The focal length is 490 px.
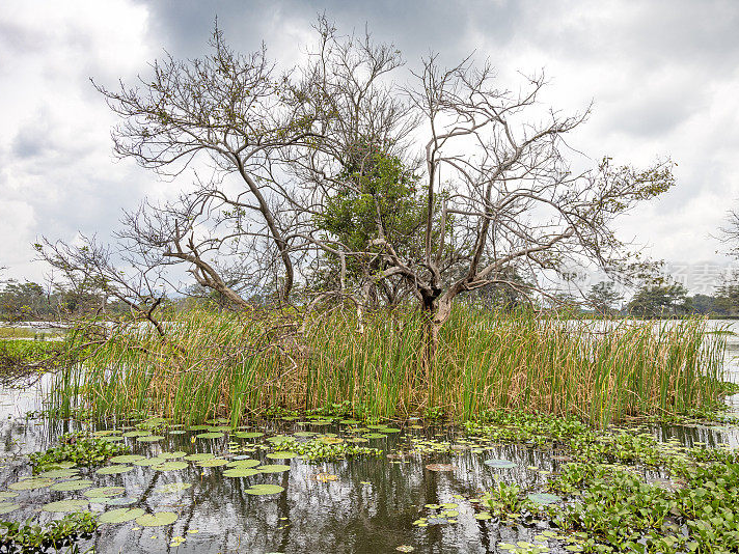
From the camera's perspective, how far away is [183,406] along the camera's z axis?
5.88 meters

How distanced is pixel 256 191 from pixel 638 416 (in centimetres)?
691

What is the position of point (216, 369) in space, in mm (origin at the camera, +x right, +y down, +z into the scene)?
(-1718, 1043, 5519)

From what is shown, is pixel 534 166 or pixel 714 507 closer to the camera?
pixel 714 507

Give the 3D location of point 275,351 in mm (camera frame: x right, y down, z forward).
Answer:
(-1197, 947, 6264)

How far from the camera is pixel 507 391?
631 centimetres

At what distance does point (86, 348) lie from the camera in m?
7.11

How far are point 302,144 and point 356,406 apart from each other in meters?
4.97

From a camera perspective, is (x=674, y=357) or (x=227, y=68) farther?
(x=227, y=68)

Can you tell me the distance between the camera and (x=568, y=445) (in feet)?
15.4

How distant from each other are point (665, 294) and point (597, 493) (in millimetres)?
5201

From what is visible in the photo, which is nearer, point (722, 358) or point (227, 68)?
point (722, 358)

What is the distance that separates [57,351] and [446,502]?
5399 mm

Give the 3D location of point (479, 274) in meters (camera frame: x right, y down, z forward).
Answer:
(1.67, -0.04, 7.42)

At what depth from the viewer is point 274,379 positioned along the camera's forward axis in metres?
6.13

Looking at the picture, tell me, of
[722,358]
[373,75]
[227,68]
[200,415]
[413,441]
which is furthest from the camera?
[373,75]

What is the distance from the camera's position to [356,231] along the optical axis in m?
10.1

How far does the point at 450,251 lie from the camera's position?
9631mm

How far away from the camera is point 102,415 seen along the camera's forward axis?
20.2 ft

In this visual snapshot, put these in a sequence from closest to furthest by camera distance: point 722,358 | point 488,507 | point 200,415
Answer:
point 488,507, point 200,415, point 722,358

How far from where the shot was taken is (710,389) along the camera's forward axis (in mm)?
6963

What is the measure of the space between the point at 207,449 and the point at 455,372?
3316mm

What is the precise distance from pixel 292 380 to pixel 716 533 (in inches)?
189
